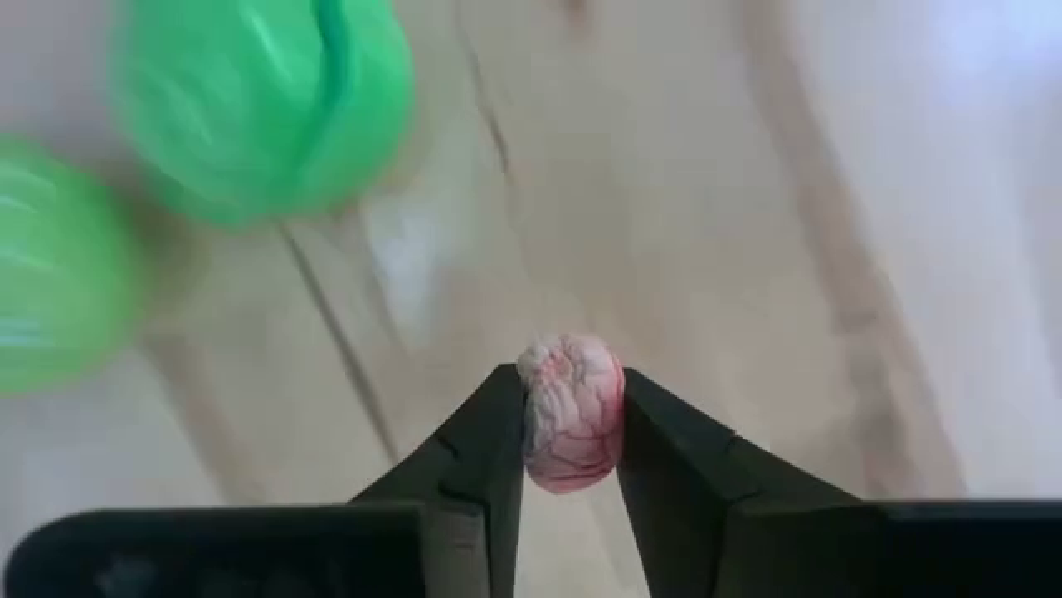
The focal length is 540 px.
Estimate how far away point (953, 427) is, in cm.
15.1
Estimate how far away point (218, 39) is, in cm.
8.1
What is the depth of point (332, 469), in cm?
14.0
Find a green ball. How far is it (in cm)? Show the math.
Pixel: (72, 289)
Edges: (71, 170), (71, 376)
Size in pixels = 376 - 170 = 206 px
Actual size ≈ 4.0 cm
Depth = focal length · actual size / size in pixels = 540 · 4.0 / 206 = 10.5 cm
